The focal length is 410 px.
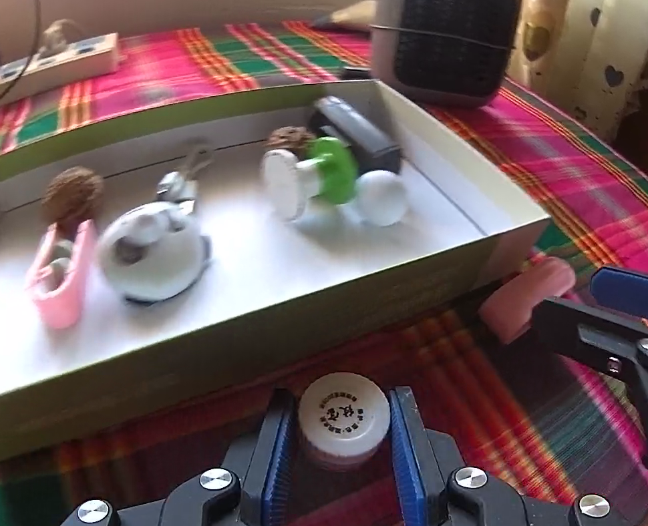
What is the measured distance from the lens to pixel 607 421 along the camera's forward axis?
0.13 metres

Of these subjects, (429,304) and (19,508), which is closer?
(19,508)

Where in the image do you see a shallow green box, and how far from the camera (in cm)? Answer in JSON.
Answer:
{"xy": [234, 329], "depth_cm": 10.9}

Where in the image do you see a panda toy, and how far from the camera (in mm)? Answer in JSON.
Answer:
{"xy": [153, 252], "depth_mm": 145}

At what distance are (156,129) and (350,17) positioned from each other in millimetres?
372

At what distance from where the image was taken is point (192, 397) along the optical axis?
0.12 metres

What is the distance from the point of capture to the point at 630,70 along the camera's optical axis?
2.104 ft

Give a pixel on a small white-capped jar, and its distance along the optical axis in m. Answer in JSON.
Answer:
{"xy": [342, 422], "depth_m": 0.108}

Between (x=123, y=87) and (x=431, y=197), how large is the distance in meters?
0.27

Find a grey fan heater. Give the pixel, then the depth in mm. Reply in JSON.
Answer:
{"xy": [447, 22], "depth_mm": 264}

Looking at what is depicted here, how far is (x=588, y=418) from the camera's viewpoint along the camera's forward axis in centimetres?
13.4

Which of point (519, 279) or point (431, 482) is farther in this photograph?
point (519, 279)

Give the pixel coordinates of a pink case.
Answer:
(528, 296)

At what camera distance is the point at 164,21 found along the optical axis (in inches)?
18.61

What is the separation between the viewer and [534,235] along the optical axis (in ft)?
0.54

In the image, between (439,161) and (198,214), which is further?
(439,161)

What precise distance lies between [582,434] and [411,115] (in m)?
0.19

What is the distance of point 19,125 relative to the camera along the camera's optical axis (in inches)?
9.96

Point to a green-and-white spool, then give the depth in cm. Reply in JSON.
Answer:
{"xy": [314, 175], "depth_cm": 17.8}

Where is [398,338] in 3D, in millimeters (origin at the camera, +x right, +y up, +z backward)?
(28, -28, -153)

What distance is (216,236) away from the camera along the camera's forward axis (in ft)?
0.59

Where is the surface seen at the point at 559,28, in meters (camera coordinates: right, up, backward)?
(0.306, 0.321, -0.418)

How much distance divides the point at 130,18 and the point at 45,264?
484 mm
